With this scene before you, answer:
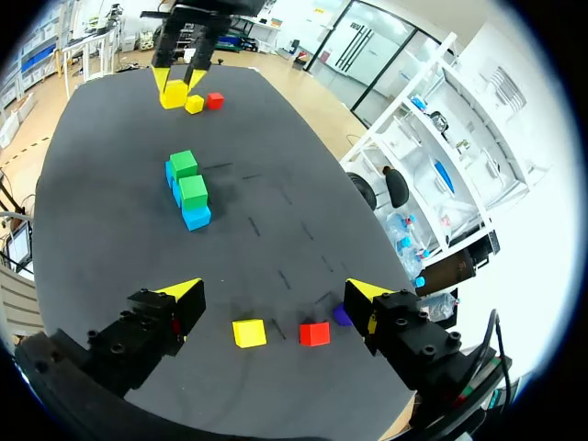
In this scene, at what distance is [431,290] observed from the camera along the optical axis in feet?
4.102

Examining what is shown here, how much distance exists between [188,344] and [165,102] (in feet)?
0.953

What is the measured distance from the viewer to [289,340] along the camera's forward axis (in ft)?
0.730

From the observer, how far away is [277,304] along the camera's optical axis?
24.3 cm

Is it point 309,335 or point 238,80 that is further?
point 238,80

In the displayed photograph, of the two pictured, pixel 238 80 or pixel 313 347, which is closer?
pixel 313 347

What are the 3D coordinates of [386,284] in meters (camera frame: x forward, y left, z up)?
(0.347, -0.220, -0.147)

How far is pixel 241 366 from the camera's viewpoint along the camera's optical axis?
0.180m

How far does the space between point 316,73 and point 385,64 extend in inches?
55.52

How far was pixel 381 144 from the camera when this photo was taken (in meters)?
1.267

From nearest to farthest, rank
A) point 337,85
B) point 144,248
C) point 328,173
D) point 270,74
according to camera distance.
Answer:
point 144,248 → point 328,173 → point 270,74 → point 337,85

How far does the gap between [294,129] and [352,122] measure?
103.58 inches

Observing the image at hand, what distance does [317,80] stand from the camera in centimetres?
298.8

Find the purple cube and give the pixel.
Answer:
(341, 316)

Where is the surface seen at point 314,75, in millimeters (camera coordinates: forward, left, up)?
(2975, -628, 2639)

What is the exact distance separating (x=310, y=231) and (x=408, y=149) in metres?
1.270

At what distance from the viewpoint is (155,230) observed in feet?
0.717

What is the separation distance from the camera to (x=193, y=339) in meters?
0.176
